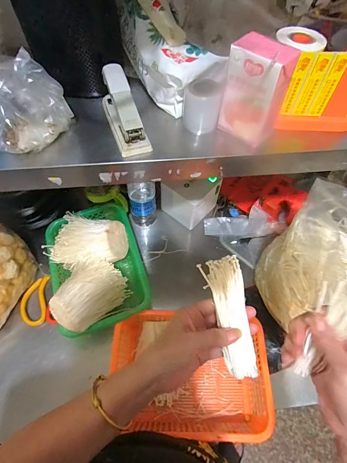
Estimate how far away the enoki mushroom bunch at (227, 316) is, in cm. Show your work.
Endpoints: (217, 259), (251, 378)
True size ≈ 15.0 cm
Size in the image = √((251 − 217)² + (378 − 259)²) = 124 px
Focal length ≈ 280 px
Distance from the camera = focal length × true size ÷ size in the image = 280 × 15.0 ÷ 124 = 33.9 cm
